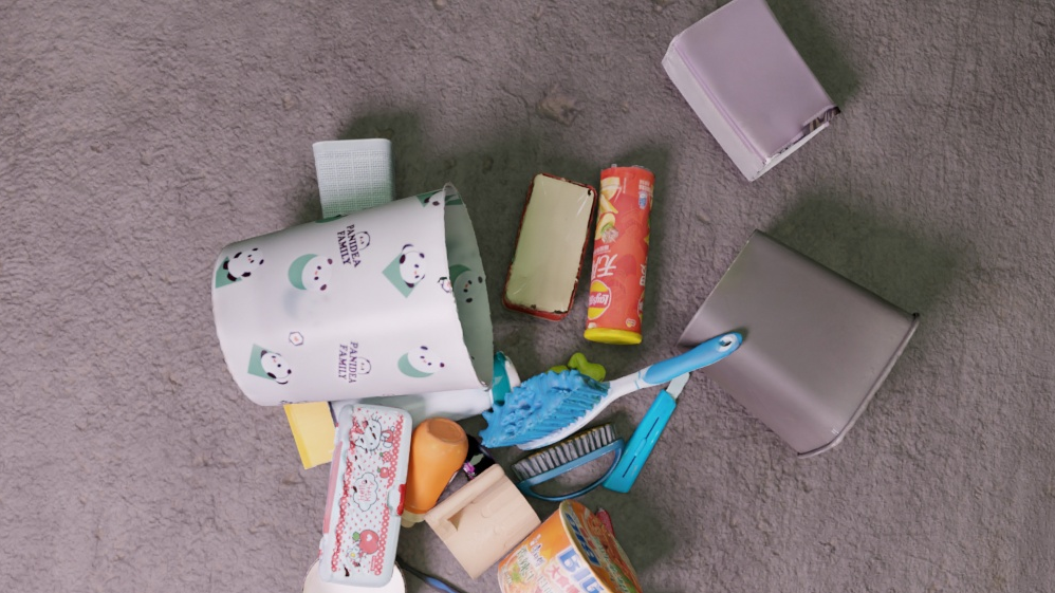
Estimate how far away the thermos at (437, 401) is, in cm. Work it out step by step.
Edges: (333, 418), (513, 363)
Actual size across the line of sight ≈ 22.3 cm
Apparent size = √((513 − 333)² + (418 − 363)²) = 188 px
Focal length ≈ 970 px
Distance = focal length × actual size / apparent size = 970 × 22.3 / 188 = 115.1 cm
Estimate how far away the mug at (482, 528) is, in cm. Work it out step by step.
Edges: (447, 549), (520, 491)
Actual size across the line of sight ≈ 10.8 cm
Apparent size = √((520 − 447)² + (549 − 491)²) = 93 px
Distance = focal length × actual size / apparent size = 970 × 10.8 / 93 = 112.6 cm
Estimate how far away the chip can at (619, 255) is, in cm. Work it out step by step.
Edges: (627, 167), (611, 344)
Actual size across the line of sight ≈ 22.1 cm
Apparent size = √((627 − 611)² + (344 − 167)²) = 178 px
Distance = focal length × actual size / apparent size = 970 × 22.1 / 178 = 120.4 cm
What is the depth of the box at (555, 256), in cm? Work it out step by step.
Edges: (567, 179), (532, 315)
Actual size across the line of sight ≈ 17.2 cm
Apparent size = √((567 − 532)² + (315 − 179)²) = 140 px
Distance = focal length × actual size / apparent size = 970 × 17.2 / 140 = 119.2 cm
